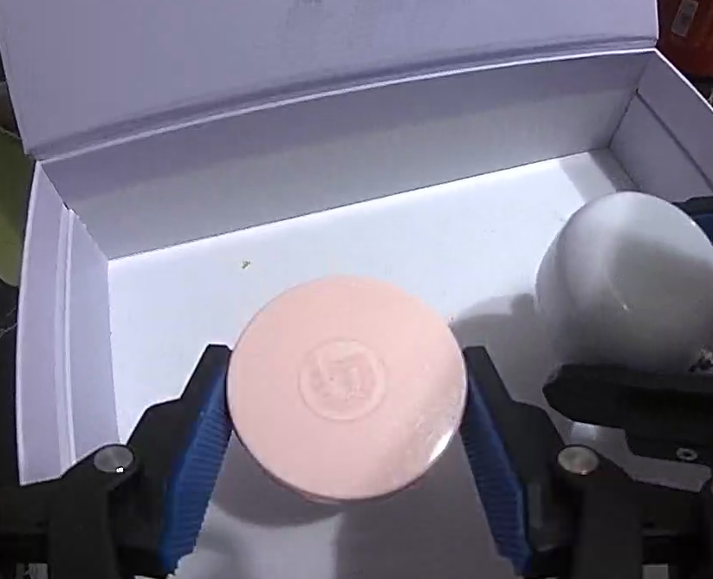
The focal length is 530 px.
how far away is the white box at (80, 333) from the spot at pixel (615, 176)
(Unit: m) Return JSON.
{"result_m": 0.207}
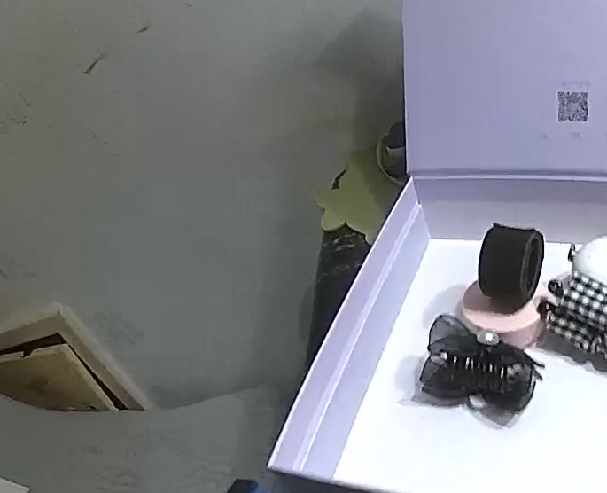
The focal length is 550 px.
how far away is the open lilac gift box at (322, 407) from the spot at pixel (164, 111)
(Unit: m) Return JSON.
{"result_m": 0.387}
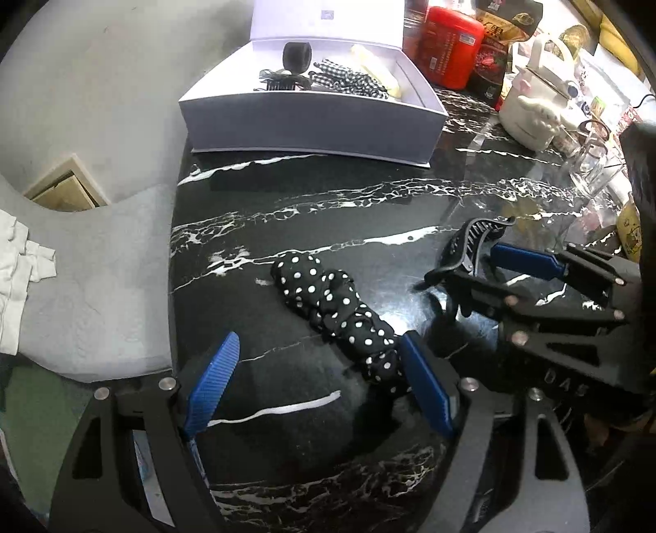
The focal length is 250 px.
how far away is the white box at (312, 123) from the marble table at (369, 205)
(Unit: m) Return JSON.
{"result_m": 0.079}
